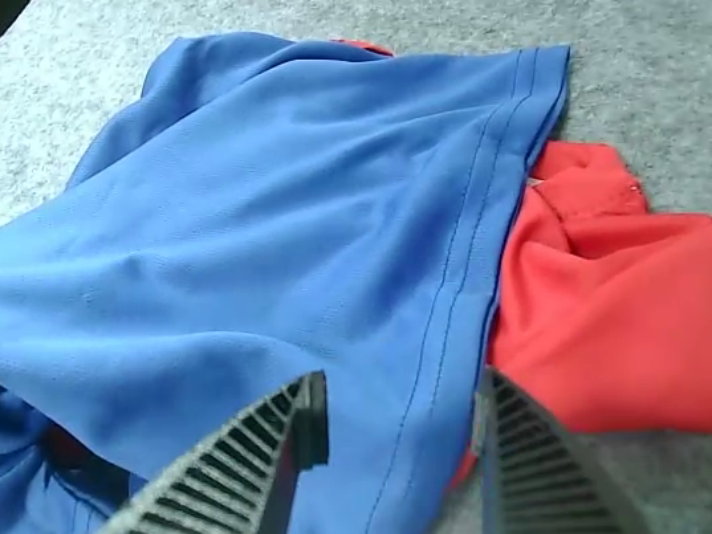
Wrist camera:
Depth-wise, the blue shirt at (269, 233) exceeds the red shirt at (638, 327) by 5cm.
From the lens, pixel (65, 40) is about 36cm away.
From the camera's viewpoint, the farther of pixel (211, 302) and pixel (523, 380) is pixel (211, 302).
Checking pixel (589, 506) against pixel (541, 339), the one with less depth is pixel (589, 506).
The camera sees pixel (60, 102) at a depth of 33cm.
